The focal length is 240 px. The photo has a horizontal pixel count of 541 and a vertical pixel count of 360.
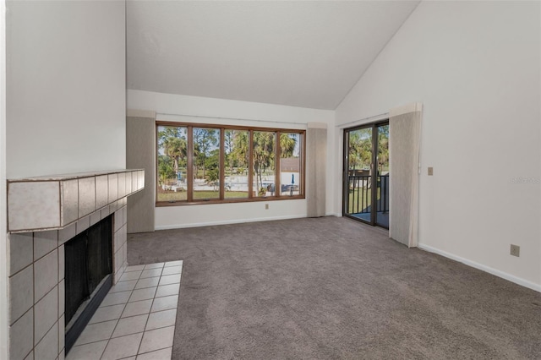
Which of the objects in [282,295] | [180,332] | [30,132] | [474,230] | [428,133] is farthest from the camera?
[428,133]

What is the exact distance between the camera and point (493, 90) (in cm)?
258

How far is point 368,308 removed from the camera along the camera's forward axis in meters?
1.92

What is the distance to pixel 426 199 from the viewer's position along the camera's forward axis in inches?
132

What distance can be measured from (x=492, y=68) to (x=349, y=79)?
2280 millimetres

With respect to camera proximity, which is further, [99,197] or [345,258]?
[345,258]

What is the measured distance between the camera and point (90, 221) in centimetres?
169

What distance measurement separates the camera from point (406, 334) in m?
1.64

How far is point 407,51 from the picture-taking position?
3.59 metres

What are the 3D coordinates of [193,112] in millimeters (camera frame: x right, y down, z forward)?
(-1400, -1217, 4418)

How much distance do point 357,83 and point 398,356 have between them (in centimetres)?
441

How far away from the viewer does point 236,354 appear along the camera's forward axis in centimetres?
146

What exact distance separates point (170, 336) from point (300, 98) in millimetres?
4415

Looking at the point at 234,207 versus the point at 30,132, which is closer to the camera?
the point at 30,132

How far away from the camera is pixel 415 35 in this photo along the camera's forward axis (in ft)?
11.4

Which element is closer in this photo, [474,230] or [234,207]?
[474,230]

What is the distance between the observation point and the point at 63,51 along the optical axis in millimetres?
1253

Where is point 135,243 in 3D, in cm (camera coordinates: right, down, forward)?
(-194, 92, 351)

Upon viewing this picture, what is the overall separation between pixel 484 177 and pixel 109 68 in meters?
3.85

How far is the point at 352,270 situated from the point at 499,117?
2.21 metres

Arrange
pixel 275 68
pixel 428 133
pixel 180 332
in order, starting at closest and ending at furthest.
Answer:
pixel 180 332 < pixel 428 133 < pixel 275 68

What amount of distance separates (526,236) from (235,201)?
157 inches

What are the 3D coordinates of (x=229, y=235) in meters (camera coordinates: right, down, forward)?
(-0.67, 0.90, 3.96)
